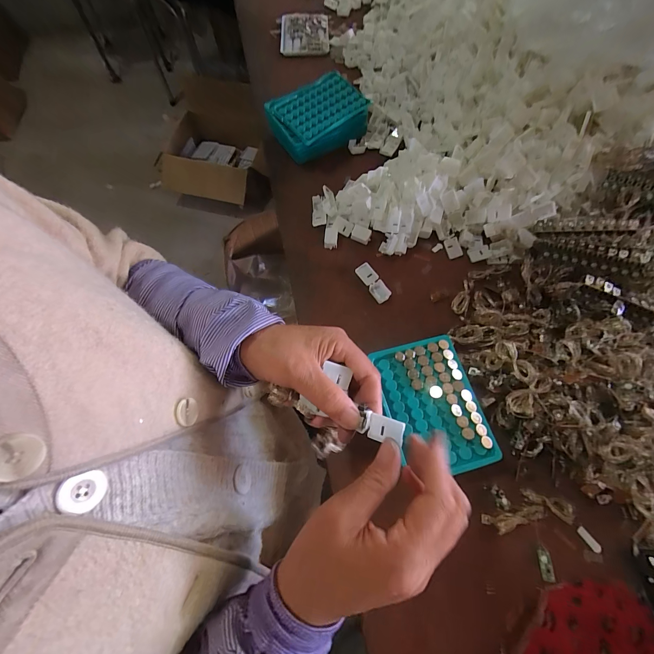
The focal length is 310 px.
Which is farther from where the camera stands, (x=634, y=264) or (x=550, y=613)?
(x=634, y=264)

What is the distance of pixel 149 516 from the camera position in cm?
20.5

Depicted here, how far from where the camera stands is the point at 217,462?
0.909 ft

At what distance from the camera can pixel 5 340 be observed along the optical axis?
0.541 feet

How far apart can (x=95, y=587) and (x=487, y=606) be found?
0.309 metres

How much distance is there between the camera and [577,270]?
1.205 feet

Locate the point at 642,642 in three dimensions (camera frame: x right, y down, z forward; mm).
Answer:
(268, 268, 262)

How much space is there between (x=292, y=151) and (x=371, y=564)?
0.513 metres

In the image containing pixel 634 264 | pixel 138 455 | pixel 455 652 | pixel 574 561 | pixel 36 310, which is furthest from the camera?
pixel 634 264

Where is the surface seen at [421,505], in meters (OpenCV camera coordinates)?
(0.059, 0.111, 0.192)

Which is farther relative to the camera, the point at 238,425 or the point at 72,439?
the point at 238,425

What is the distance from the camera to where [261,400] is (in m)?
0.392

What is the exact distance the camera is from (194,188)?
136.7cm

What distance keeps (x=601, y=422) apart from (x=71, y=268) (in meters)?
0.474

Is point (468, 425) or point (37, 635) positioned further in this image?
point (468, 425)

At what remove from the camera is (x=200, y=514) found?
23.1 centimetres

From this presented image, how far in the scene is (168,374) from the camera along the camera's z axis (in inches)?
9.67

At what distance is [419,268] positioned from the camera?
421mm

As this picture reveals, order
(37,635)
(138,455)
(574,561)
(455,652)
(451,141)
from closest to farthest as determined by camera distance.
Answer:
1. (37,635)
2. (138,455)
3. (455,652)
4. (574,561)
5. (451,141)

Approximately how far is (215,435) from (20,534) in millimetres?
145

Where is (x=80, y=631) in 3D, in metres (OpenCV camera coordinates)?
(-0.123, 0.151, 0.153)

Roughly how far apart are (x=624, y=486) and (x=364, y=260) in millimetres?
345

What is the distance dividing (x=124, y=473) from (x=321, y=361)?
155 millimetres
